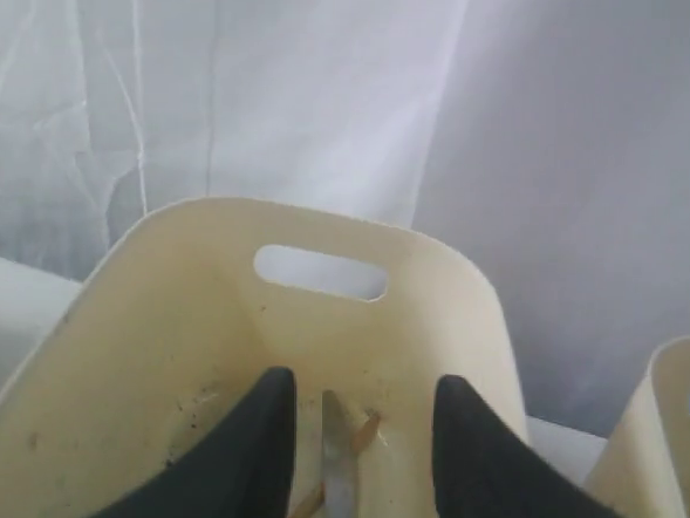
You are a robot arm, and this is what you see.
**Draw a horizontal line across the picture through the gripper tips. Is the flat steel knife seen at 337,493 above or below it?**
below

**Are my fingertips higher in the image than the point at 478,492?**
yes

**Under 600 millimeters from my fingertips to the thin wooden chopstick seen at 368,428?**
yes

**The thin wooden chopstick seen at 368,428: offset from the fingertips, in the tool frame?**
right: 3 millimeters; down: 159 millimeters; forward: 206 millimeters

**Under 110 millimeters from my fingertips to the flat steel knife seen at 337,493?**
no

